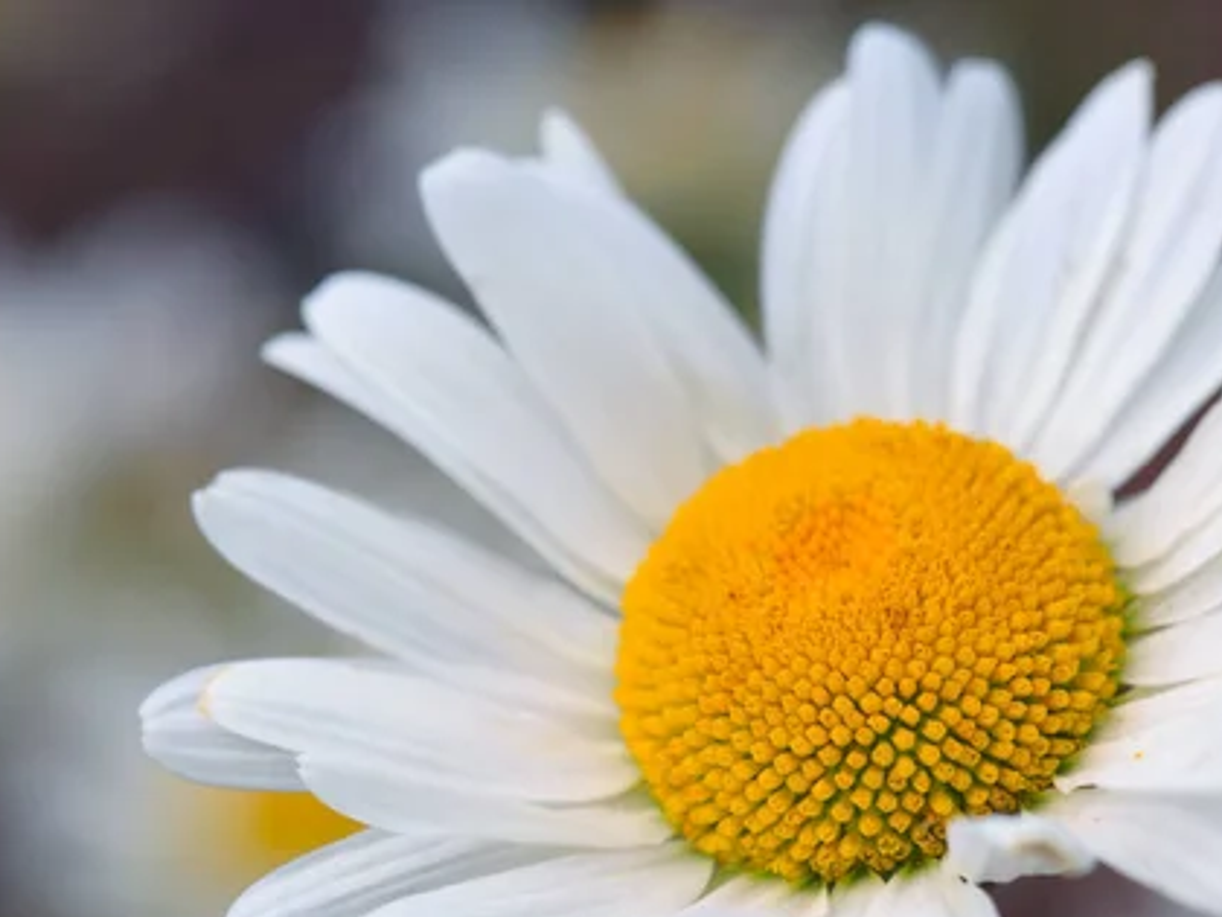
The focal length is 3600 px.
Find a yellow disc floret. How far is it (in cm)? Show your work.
Pixel: (862, 647)
Edges: (635, 752), (1101, 542)
Size in the image = sqrt((1101 - 635)**2 + (752 - 542)**2) = 511 px
Physical size ~ 1.5 cm
Distance = focal length * physical size / size in the image = 3600 * 1.5 / 511 = 10.6 cm
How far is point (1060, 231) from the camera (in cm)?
11.8
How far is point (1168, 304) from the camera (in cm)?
11.5
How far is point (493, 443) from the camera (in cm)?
11.9
